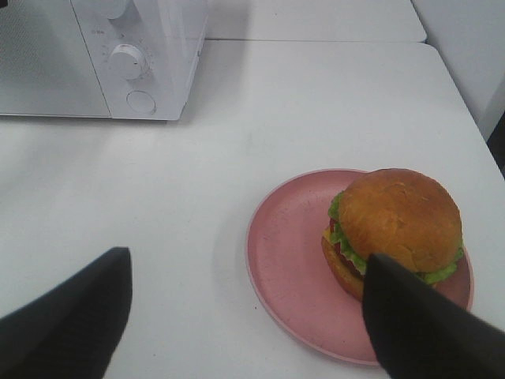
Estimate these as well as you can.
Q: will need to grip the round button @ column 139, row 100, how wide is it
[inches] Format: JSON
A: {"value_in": 1.4}
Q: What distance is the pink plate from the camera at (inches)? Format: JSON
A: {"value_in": 14.1}
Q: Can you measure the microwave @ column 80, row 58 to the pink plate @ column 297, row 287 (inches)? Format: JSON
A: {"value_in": 14.0}
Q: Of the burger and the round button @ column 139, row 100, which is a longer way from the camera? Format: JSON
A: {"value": "round button"}
